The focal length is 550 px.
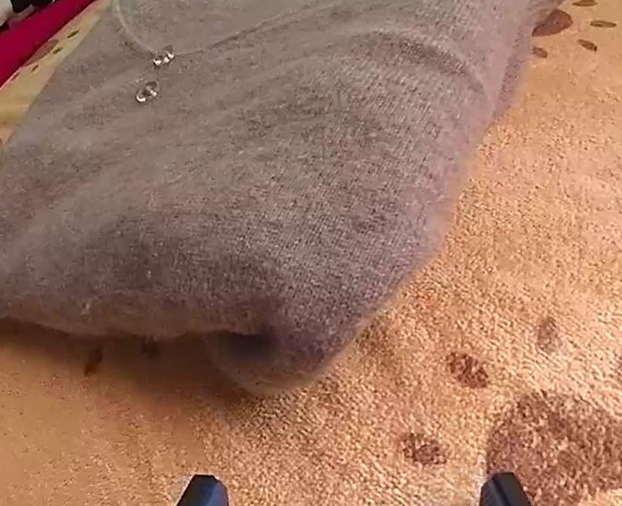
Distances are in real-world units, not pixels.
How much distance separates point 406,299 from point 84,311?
0.095 metres

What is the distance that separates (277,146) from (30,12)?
0.441 metres

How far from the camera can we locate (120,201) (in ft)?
0.500

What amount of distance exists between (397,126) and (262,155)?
3.4 centimetres

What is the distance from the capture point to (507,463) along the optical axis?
0.122 meters

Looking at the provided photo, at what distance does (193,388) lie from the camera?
16.2 cm

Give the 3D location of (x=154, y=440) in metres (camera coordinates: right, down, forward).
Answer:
(-0.048, 0.054, 0.154)

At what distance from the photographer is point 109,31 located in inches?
9.75

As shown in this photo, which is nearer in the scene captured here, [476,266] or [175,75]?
[476,266]

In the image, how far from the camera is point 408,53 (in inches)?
5.72

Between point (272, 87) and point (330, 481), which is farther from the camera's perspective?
point (272, 87)

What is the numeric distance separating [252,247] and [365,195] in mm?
28

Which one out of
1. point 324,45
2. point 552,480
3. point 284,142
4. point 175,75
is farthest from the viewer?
point 175,75

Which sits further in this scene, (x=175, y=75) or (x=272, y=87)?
(x=175, y=75)

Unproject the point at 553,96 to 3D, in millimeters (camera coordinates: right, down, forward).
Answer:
(95, -66, 202)

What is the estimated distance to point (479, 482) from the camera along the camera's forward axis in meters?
0.121

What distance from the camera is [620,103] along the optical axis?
19.0 cm

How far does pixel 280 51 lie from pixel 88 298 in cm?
9.6

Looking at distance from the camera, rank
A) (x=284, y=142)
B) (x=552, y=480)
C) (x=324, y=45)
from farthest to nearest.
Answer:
(x=324, y=45) → (x=284, y=142) → (x=552, y=480)

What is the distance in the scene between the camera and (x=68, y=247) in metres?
0.156

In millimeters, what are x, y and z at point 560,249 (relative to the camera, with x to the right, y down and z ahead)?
(75, -3, 156)

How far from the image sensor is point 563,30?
231 mm

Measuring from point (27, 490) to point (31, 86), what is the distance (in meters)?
0.333
